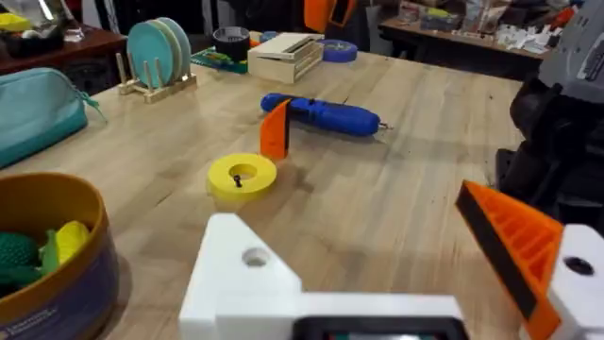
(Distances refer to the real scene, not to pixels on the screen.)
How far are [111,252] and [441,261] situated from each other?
0.314 meters

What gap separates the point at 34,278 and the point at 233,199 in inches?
8.15

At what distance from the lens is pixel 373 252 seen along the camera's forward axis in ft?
1.205

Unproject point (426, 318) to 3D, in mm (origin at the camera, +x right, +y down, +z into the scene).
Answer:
(34, 39, 93)

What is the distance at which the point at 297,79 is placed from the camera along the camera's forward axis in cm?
75.6

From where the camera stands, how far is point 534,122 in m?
0.353

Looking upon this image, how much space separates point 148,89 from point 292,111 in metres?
0.294

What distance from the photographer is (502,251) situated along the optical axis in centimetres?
18.2

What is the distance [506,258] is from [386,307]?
104 mm

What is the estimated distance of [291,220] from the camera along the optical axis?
1.314 ft

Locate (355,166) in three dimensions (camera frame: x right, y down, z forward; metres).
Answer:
(0.081, -0.010, 0.496)

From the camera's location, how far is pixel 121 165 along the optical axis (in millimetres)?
472

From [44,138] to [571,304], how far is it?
593 mm

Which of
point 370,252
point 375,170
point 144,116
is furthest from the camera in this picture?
point 144,116

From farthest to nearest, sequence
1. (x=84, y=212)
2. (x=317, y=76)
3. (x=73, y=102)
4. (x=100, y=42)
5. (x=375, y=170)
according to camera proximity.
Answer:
(x=100, y=42) → (x=317, y=76) → (x=73, y=102) → (x=375, y=170) → (x=84, y=212)

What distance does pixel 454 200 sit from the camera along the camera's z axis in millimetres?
445

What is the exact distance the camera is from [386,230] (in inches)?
15.52

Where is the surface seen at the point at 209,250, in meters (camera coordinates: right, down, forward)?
(-0.034, 0.029, 0.131)

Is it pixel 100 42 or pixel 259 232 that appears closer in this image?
pixel 259 232

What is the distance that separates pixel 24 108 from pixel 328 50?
25.04 inches

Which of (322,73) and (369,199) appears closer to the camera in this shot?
(369,199)

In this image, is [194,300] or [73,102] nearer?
[194,300]

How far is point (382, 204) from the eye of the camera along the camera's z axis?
431 mm
